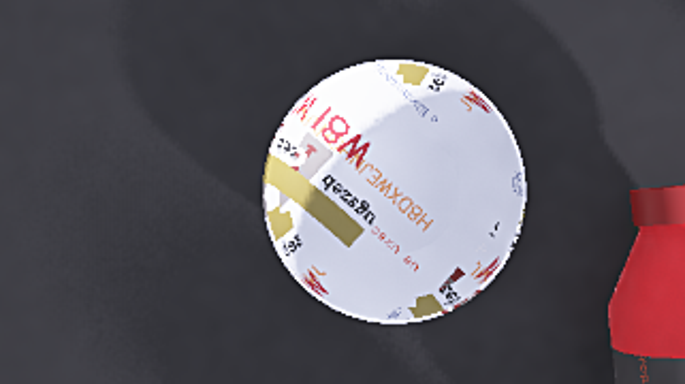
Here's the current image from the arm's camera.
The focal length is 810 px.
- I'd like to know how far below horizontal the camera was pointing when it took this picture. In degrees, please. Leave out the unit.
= 83
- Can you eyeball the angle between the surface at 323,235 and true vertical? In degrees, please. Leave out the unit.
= 56
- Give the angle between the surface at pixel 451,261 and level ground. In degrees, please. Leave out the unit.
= 35
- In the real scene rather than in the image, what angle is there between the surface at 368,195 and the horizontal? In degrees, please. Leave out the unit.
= 0
